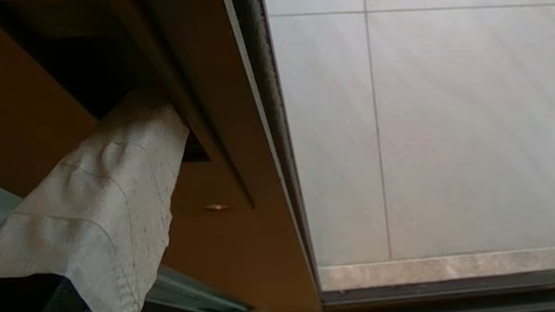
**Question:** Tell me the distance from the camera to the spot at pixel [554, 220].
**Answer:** 1.142 m

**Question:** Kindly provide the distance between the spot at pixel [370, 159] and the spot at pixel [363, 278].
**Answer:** 0.257 m

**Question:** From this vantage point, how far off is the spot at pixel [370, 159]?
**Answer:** 1.219 m

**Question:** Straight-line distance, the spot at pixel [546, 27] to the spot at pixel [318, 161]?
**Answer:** 0.665 m

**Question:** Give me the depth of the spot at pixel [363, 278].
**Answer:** 1.140 m

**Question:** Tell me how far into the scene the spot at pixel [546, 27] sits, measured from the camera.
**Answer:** 1.285 m

